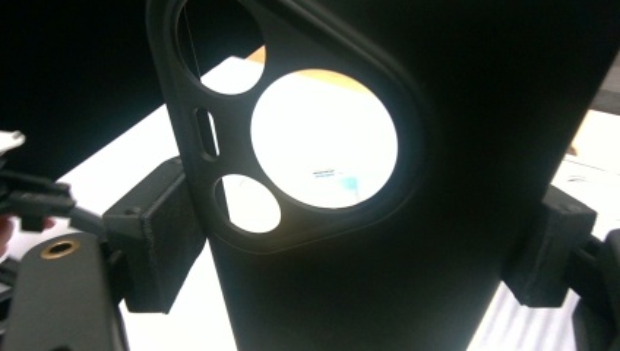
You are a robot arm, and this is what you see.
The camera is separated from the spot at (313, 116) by 0.447 m.
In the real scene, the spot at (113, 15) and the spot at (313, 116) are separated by 0.545 m, point to point.
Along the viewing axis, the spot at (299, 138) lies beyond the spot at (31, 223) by 0.133 m.
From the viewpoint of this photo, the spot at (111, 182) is 0.468 m away.
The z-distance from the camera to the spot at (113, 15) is 0.671 m.
